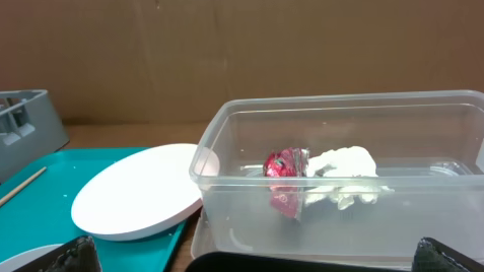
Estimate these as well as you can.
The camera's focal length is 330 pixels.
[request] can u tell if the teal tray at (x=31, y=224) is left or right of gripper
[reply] The teal tray? left.
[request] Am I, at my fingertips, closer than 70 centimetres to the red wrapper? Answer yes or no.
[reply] Yes
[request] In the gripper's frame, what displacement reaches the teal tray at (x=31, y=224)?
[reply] Shift 27.9 centimetres to the left, 20.2 centimetres down and 25.0 centimetres forward.
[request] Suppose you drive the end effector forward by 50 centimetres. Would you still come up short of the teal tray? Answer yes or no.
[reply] No
